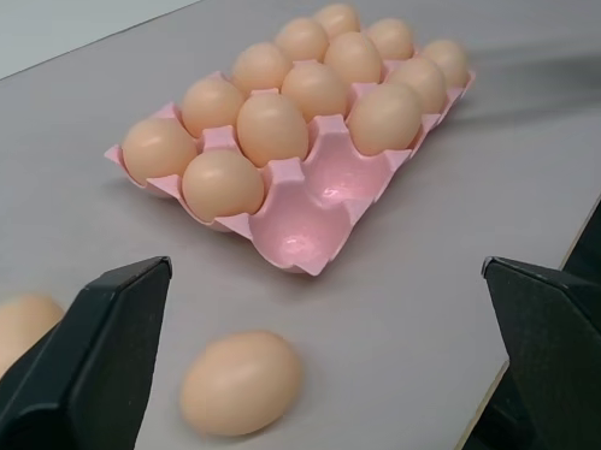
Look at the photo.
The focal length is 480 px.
[request] Find the distance between the spot at column 267, row 100 and the camera.
[reply] 25.8 centimetres
[request] From where this photo was taken, how far away is the spot at column 124, row 59?
[reply] 36.3 centimetres
[request] How far is the spot at column 99, row 313 from where the picture was taken?
[reply] 6.9 centimetres
[request] Check which of the spot at column 352, row 425 and the spot at column 54, row 260 is farther from the camera.
[reply] the spot at column 54, row 260
[request] What distance is the spot at column 596, row 379 from the camera at?
[reply] 6.9 centimetres
